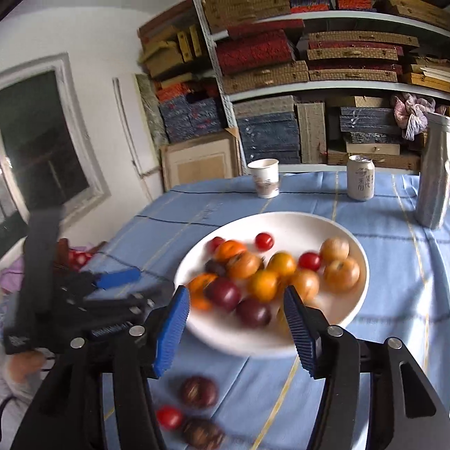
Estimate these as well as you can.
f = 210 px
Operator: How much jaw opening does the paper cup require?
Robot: about 63mm
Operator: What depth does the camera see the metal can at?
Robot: about 376mm
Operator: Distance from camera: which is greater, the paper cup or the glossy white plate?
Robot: the paper cup
